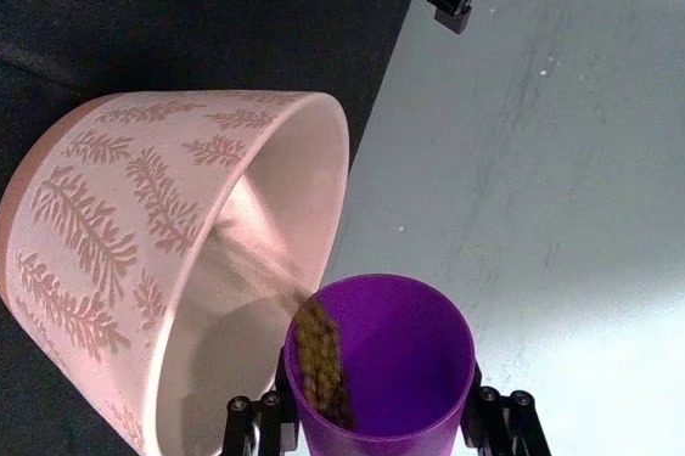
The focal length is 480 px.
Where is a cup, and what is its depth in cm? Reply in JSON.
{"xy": [400, 355], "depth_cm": 16.6}
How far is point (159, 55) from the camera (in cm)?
19.2
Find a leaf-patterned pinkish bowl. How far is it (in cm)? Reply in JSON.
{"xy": [86, 210], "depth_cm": 12.8}
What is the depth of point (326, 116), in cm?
18.1
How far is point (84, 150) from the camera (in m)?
0.140
